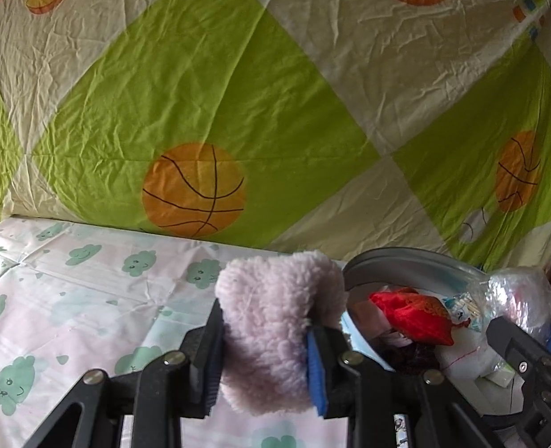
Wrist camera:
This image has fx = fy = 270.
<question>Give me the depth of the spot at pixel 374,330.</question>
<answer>21.5 cm</answer>
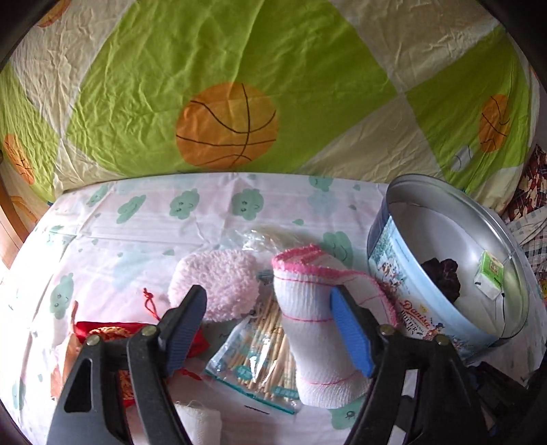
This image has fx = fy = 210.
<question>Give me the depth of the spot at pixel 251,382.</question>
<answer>12.3 cm</answer>
